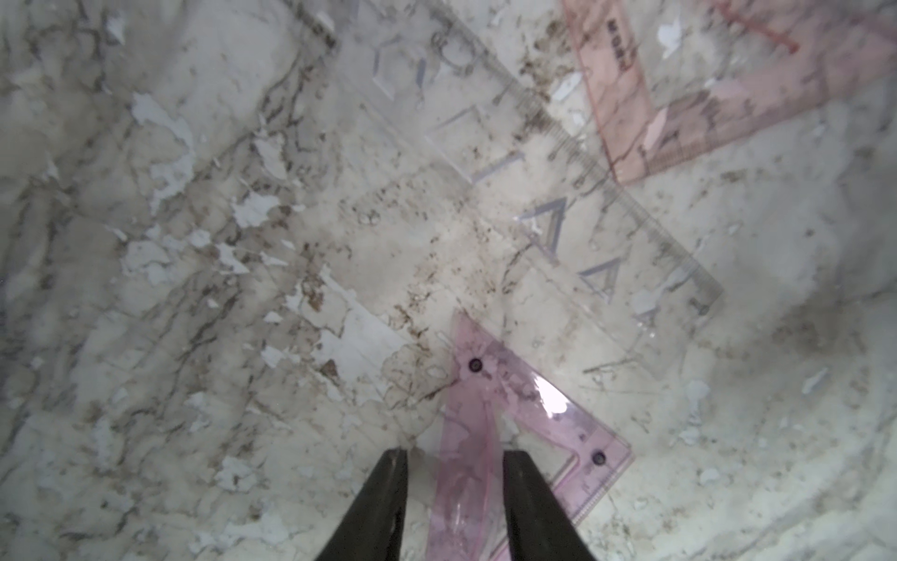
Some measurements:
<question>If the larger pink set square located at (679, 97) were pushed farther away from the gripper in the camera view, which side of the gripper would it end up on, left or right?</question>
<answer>Right</answer>
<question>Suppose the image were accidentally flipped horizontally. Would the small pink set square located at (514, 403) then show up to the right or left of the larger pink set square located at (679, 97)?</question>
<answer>Right</answer>
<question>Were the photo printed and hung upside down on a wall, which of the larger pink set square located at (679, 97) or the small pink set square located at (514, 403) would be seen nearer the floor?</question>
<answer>The larger pink set square</answer>
